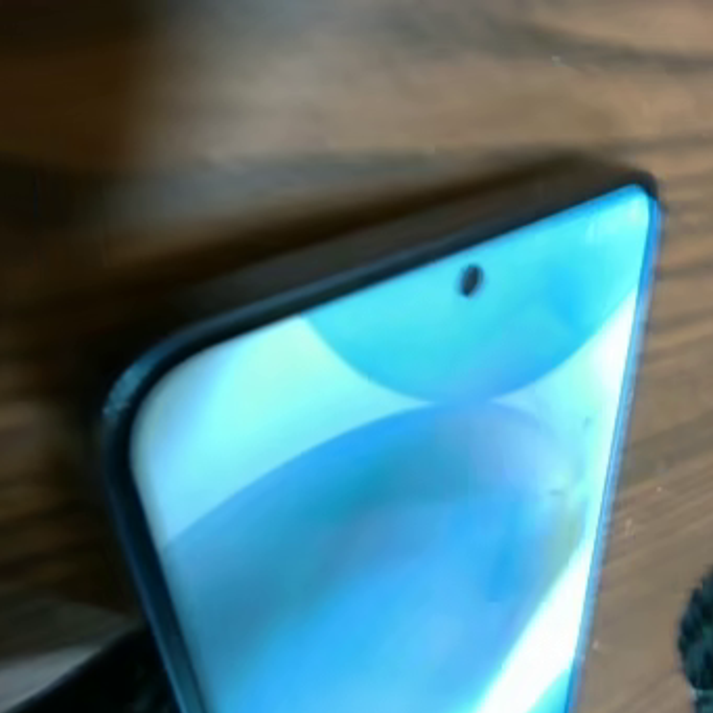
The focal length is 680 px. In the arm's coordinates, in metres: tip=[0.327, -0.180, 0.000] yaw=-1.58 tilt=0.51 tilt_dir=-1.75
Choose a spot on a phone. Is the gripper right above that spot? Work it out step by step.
Phone: at (362, 431)
Going straight down, the gripper lands at: (428, 614)
Error right in the picture ≈ -0.008 m
Error up in the picture ≈ 0.034 m
Picture right, in the arm's axes = (cos(yaw), sin(yaw)) = (cos(-1.58), sin(-1.58)) = (-0.009, -1.000)
Picture up, in the arm's axes = (-sin(yaw), cos(yaw)) = (1.000, -0.009)
Move = error right · picture right + error up · picture up = -0.008 · (-0.009, -1.000) + 0.034 · (1.000, -0.009) = (0.034, 0.008) m
New position = tip + move = (0.327, -0.180) + (0.034, 0.008) = (0.361, -0.172) m
Length of the move = √(0.034² + 0.008²) = 0.035 m
Lined up (within 0.02 m)? 0.035 ≥ 0.02, so no
